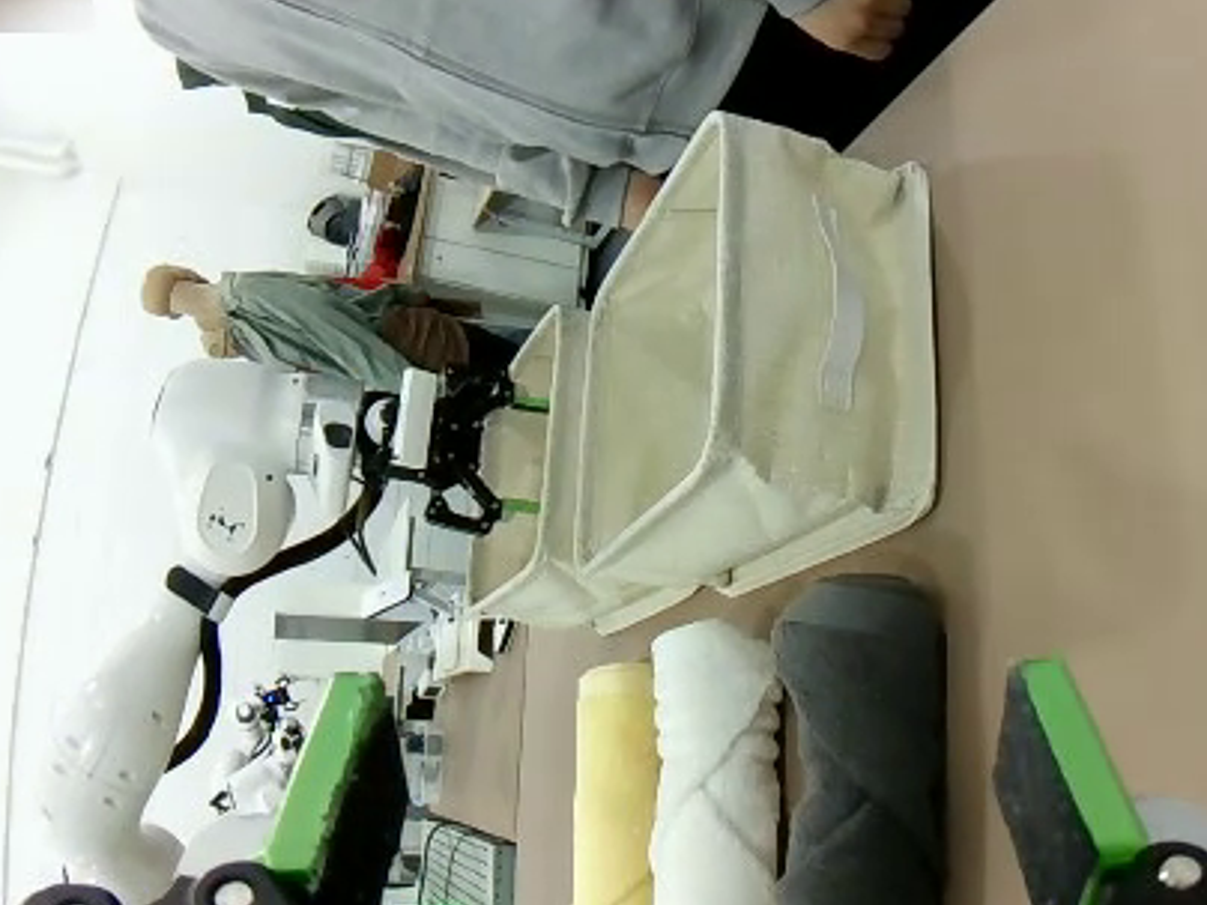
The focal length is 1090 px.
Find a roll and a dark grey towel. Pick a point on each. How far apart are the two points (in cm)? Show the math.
Roll: at (721, 795), depth: about 61.7 cm
Dark grey towel: at (858, 643), depth: about 50.8 cm
Offset in the image plane: about 13.4 cm
Depth offset = 61.7 - 50.8 = 10.9 cm
Distance = sqrt(offset in the image plane^2 + depth offset^2) = sqrt(13.4^2 + 10.9^2) = 17.3 cm
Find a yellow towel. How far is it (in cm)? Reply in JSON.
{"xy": [613, 807], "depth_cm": 78.6}
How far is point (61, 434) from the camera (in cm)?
495.4
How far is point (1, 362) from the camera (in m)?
4.981
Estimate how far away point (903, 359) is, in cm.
58.5
